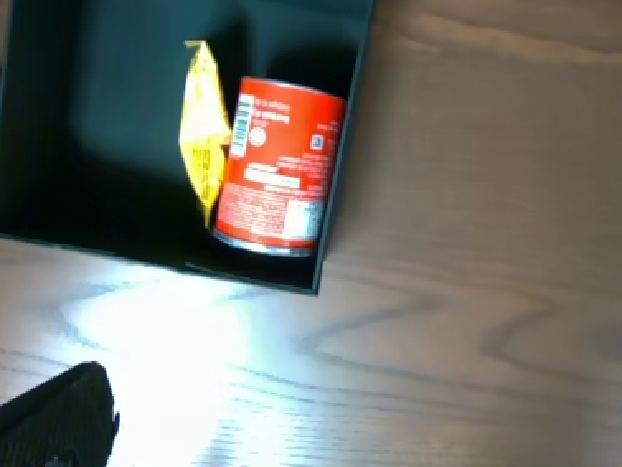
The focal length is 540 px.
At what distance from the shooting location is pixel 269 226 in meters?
0.323

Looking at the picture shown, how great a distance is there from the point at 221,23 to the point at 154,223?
14.9 centimetres

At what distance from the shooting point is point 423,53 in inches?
14.40

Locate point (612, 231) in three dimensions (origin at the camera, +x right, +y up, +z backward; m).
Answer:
(0.226, 0.001, -0.381)

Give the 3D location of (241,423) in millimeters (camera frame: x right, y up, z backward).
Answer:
(-52, -146, -427)

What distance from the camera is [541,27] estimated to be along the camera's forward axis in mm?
357

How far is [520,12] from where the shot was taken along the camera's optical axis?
356mm

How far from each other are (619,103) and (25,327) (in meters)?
0.468

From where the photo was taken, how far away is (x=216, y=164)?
1.128 ft

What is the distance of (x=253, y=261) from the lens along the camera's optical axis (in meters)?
0.356

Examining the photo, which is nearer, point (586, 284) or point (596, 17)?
point (596, 17)

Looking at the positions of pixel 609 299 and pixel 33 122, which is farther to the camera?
pixel 609 299

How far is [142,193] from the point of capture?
39.4 centimetres

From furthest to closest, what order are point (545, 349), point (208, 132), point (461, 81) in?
point (545, 349) > point (461, 81) > point (208, 132)

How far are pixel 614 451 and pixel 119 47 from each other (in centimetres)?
48.4

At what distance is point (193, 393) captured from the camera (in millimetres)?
425

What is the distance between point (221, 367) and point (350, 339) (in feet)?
0.327

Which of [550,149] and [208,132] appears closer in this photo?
[208,132]

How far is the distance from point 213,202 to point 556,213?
24.6cm

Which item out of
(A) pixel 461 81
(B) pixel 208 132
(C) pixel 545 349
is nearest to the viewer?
(B) pixel 208 132

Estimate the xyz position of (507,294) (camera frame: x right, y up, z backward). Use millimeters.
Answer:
(149, -46, -395)

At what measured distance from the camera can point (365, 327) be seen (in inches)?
16.02

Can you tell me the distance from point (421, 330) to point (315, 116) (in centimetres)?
18.8
